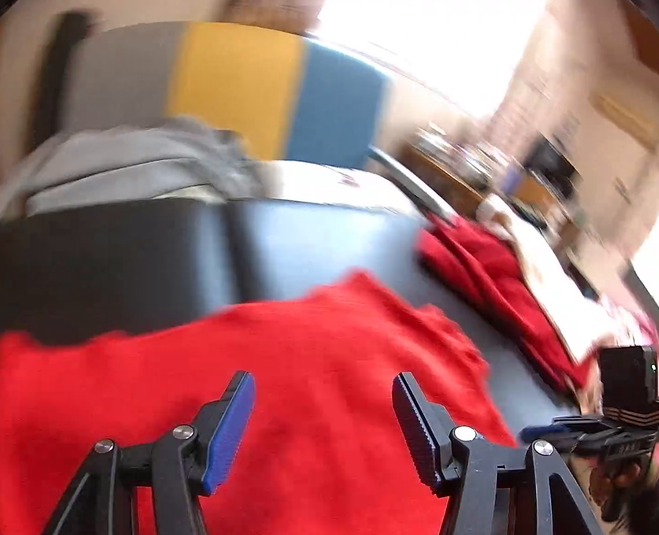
Which of the two, the spot at pixel [220, 268] or the spot at pixel [531, 362], is further from the camera? Reply in plain English. Of the spot at pixel [220, 268] and the spot at pixel [531, 362], the camera is farther from the spot at pixel [531, 362].
How far away does the spot at pixel [180, 241] sit from the point where this was shot, in centimetres? Reply in plain English. The spot at pixel [180, 241] is at a depth of 31.8 centimetres.
Depth of the spot at pixel [251, 329] from the viewer, in centimetres? Reply in plain English. Looking through the camera, the spot at pixel [251, 329] is about 22.2 centimetres away.
In terms of depth, which comes first from the camera: the spot at pixel [369, 312] or the red sweater at [277, 393]? Reply in plain English. From the camera's viewpoint, the closer of the spot at pixel [369, 312] and the red sweater at [277, 393] is the red sweater at [277, 393].
